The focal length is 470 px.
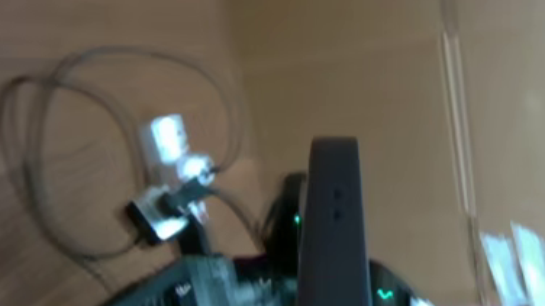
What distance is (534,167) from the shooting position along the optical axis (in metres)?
0.89

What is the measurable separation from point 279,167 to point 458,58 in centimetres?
43.5

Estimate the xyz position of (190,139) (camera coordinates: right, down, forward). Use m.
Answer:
(-0.125, -0.020, 0.767)

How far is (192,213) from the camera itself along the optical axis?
1.229 feet

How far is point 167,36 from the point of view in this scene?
748 mm

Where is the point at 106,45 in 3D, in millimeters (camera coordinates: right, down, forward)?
(-196, -129, 601)

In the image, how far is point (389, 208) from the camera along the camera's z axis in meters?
0.99

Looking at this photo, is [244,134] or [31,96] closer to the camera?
[31,96]

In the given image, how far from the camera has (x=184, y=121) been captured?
2.498 feet

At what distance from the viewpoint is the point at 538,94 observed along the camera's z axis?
858 mm

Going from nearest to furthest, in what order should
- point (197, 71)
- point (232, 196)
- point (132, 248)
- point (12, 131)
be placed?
point (12, 131) → point (132, 248) → point (197, 71) → point (232, 196)

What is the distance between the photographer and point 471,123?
2.960ft

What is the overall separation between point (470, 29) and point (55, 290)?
79.7cm

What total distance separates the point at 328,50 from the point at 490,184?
0.43 m

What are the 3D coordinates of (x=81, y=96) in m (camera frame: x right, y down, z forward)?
(-0.204, -0.061, 0.545)

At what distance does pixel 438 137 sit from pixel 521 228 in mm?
261

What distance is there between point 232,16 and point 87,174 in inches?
21.97

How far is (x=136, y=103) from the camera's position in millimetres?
645

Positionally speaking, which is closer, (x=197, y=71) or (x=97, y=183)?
(x=97, y=183)

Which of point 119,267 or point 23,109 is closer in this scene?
point 23,109

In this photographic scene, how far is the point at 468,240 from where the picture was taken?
0.95 m

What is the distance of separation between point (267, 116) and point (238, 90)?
0.08 meters

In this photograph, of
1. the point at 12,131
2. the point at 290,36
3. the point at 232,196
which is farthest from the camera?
the point at 290,36
